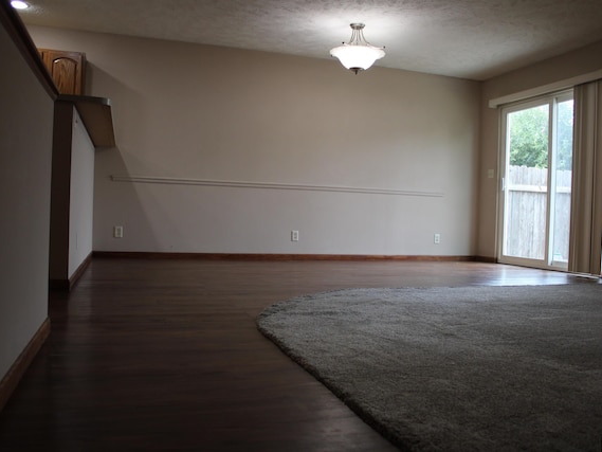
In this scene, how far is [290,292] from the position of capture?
3.14 m

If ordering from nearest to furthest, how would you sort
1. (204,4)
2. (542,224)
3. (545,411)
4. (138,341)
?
(545,411)
(138,341)
(204,4)
(542,224)

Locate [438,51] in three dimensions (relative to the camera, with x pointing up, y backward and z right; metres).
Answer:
(1.95, -5.68, 1.53)

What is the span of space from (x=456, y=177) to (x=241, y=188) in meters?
2.87

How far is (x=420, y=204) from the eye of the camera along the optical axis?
21.6 feet

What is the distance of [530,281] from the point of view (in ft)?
13.9

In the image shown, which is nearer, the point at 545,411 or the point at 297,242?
the point at 545,411

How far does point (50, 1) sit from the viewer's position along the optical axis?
4682 mm

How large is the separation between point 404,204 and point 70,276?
4384mm

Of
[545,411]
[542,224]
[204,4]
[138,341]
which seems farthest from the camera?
[542,224]

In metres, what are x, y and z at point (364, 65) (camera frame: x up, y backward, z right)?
(1.52, -4.84, 0.60)

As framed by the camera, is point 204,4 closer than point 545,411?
No

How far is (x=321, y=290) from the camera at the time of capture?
10.7 feet

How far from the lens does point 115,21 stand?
5.12 meters

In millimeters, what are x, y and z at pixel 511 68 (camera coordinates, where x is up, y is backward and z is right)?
(1918, -6173, 2562)

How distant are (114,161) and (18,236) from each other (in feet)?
14.3

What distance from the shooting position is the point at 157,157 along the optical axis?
18.4 ft

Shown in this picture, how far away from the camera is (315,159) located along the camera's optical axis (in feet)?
20.1

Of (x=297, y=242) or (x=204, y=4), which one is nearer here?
(x=204, y=4)

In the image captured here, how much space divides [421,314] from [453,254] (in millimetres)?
4596

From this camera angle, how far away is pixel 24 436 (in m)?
1.04

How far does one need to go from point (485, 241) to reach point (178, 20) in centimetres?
455

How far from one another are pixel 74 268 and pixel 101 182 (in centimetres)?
230
